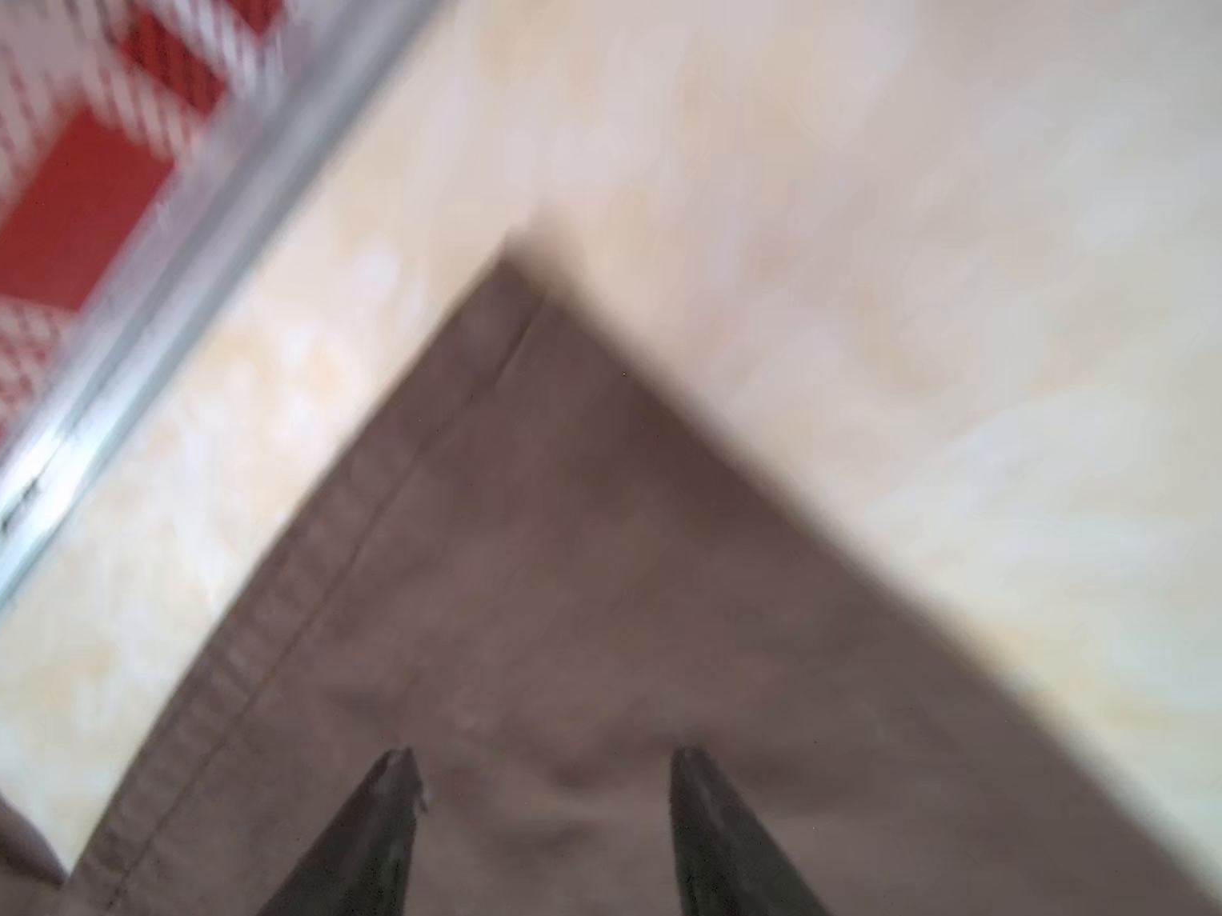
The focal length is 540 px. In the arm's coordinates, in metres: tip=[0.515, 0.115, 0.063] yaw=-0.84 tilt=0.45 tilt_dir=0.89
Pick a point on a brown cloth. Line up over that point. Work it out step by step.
Brown cloth: at (534, 594)
Spot straight below the gripper: (553, 674)
Offset right in the image ≈ -0.005 m
Offset up in the image ≈ 0.020 m
Image right, in the arm's axes = (cos(yaw), sin(yaw)) = (cos(-0.84), sin(-0.84)) = (0.667, -0.745)
Image up, in the arm's axes = (-sin(yaw), cos(yaw)) = (0.745, 0.667)
Move = offset right × image right + offset up × image up = -0.005 × (0.667, -0.745) + 0.020 × (0.745, 0.667) = (0.012, 0.017) m
Target = tip + move = (0.515, 0.115) + (0.012, 0.017) = (0.527, 0.132) m
Length of the move = √(0.012² + 0.017²) = 0.021 m
Lined up to begin with (within 0.02 m)? 0.021 ≥ 0.02, so no
